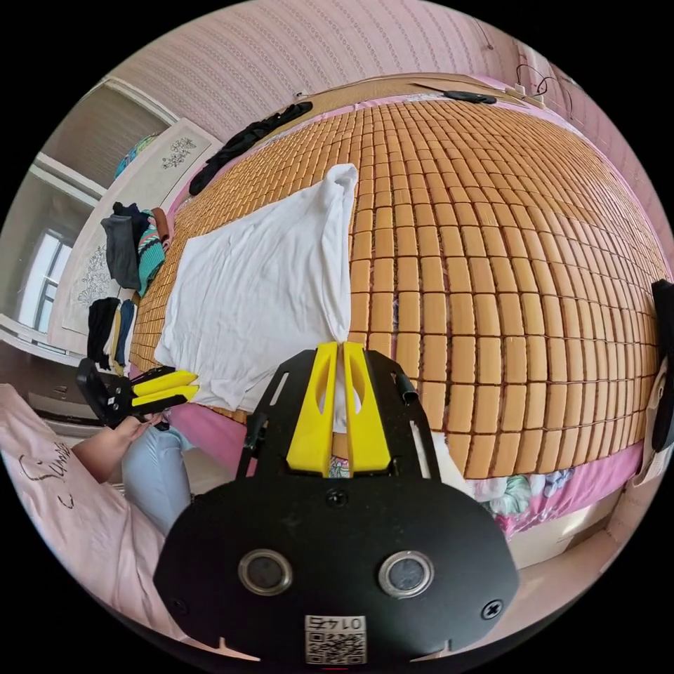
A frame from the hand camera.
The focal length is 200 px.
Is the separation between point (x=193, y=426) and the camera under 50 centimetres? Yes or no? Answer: Yes
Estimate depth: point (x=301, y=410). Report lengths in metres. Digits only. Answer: 0.076
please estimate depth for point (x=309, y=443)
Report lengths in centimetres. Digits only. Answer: 6.4
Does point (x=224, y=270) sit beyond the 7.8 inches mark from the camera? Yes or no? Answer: Yes
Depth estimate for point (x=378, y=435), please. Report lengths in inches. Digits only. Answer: 2.6
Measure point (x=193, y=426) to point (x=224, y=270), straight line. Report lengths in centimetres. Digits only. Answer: 27.0
